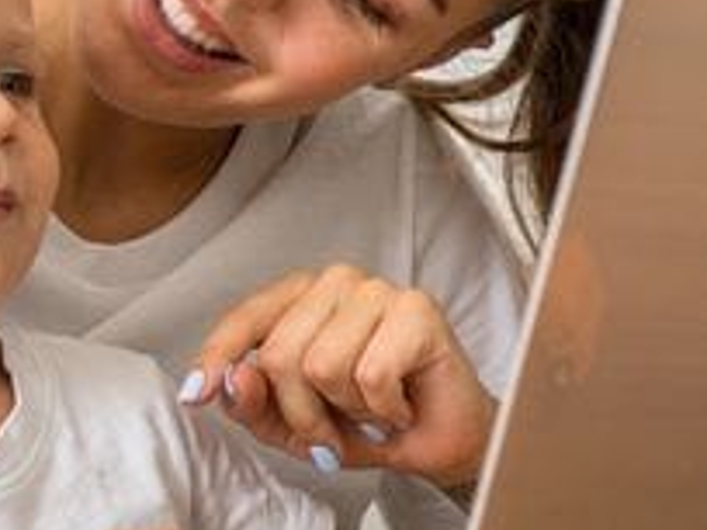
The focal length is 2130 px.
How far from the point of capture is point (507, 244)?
53.1 inches

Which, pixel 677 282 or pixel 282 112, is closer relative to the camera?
pixel 677 282

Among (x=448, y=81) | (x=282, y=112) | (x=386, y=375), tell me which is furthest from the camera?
(x=448, y=81)

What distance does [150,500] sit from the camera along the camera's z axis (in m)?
0.93

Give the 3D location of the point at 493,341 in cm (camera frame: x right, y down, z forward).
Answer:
(9, 5, 130)

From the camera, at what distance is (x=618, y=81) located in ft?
1.43

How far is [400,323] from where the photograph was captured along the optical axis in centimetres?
85

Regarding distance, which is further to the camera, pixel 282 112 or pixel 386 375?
pixel 282 112

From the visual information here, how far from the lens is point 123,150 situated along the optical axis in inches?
49.2

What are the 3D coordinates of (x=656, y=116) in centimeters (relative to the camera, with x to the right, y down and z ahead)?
(6, -3, 45)

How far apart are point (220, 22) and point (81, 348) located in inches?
7.2

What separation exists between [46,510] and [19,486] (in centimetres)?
2

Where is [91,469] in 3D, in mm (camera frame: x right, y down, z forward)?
(-112, 88, 930)

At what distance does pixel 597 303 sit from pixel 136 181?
0.82 m

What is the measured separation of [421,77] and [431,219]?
0.11 meters

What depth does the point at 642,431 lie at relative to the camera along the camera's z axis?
0.49 m

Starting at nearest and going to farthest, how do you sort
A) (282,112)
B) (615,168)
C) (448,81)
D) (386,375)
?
(615,168)
(386,375)
(282,112)
(448,81)

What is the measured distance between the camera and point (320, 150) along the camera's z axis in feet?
4.28

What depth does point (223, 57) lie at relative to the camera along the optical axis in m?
1.08

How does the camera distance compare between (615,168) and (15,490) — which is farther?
(15,490)

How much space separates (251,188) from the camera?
1.26m

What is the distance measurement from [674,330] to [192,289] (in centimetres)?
74

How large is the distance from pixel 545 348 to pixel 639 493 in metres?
0.07
